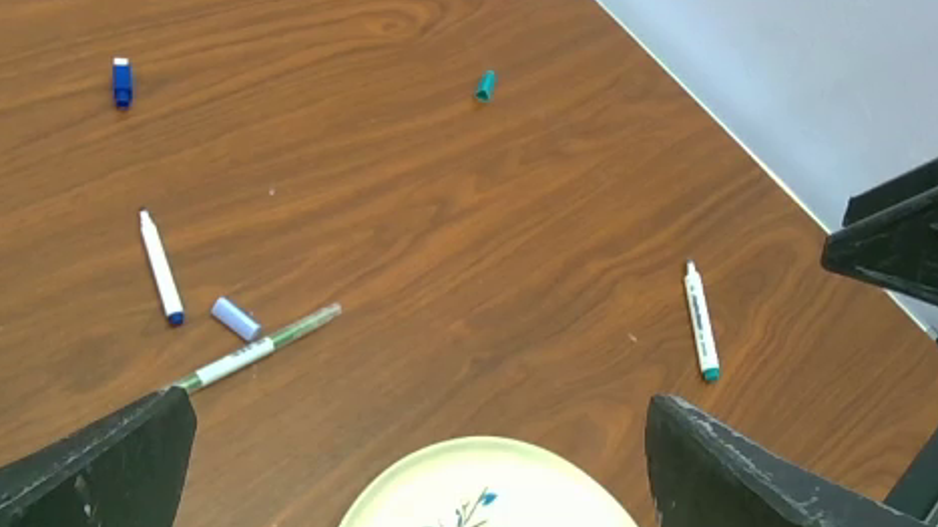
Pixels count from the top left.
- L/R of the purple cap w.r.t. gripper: left
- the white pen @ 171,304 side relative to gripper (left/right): left
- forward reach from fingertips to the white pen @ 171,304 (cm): 22.1
